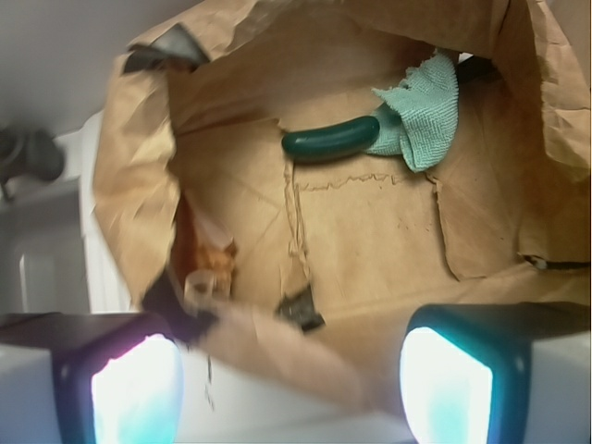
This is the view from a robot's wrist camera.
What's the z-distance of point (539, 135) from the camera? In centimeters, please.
It's 19.8 cm away.

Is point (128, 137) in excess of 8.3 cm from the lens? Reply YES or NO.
YES

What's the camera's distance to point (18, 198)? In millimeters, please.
Looks like 270 mm.

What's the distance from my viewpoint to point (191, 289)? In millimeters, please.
Point (191, 289) sits about 105 mm away.

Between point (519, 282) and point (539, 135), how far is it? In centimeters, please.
Around 10.4 cm, point to point.

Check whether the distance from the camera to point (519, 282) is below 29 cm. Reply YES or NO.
YES

